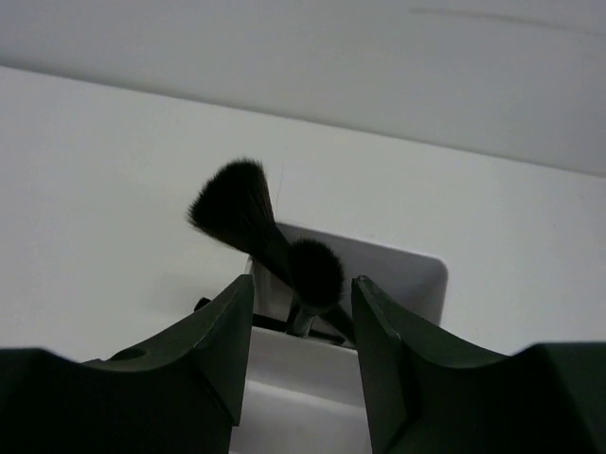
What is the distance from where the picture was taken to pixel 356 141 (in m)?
0.414

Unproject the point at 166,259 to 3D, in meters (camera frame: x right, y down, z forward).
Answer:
(-0.120, 0.023, 0.309)

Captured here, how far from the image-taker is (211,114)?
41.3cm

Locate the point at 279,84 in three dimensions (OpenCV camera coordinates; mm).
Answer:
(-32, -156, 395)

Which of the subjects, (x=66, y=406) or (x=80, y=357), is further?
(x=80, y=357)

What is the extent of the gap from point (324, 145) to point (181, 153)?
0.150 meters

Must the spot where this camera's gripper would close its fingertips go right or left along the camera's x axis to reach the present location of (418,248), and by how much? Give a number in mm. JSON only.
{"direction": "right", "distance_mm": 103}

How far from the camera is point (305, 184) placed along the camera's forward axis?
37.1cm

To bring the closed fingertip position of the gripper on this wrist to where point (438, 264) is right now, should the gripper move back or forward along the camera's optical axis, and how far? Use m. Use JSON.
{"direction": "forward", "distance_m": 0.030}

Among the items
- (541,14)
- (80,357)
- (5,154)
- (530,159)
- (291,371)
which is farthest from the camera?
(530,159)

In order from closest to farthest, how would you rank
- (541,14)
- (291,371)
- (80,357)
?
(291,371)
(80,357)
(541,14)

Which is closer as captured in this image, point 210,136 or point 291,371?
point 291,371

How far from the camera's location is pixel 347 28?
33.8cm

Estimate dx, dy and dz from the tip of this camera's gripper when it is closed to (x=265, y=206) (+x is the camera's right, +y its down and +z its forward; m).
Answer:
(-0.017, -0.033, 0.016)

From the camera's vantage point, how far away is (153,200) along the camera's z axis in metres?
0.341

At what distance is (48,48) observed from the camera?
1.332 ft

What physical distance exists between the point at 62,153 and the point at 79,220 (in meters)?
0.088

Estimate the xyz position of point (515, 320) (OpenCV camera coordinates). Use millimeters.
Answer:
(174, 75, 313)

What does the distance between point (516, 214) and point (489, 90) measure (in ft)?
0.418

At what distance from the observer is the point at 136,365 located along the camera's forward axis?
0.065 meters

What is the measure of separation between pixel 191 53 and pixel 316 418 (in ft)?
1.184

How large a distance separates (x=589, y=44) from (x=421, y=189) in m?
0.183

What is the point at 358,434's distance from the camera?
0.815ft

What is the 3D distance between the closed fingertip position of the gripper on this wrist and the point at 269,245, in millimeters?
33

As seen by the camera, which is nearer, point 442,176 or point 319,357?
point 319,357

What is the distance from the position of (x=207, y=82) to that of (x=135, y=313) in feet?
0.851

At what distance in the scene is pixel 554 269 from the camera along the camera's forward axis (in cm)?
34.7
